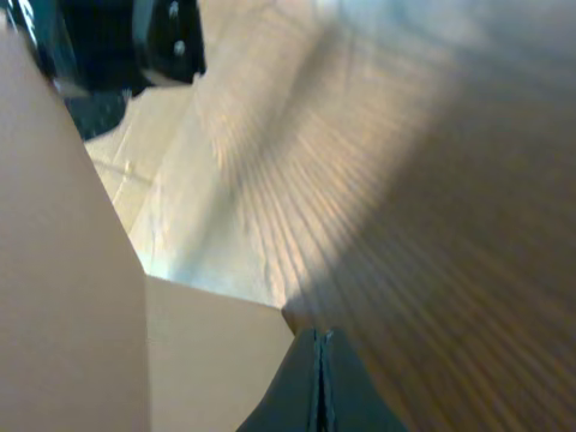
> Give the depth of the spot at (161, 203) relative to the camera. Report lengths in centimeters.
Looks like 85.7 cm.
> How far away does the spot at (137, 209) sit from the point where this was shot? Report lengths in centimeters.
Maybe 107.9 cm.
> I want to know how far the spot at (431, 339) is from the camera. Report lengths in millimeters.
Around 170 mm.
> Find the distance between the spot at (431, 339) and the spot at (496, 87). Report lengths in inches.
They're about 4.9 in apart.
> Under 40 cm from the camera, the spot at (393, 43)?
Yes
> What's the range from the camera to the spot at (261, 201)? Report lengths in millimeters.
I'd say 390 mm.
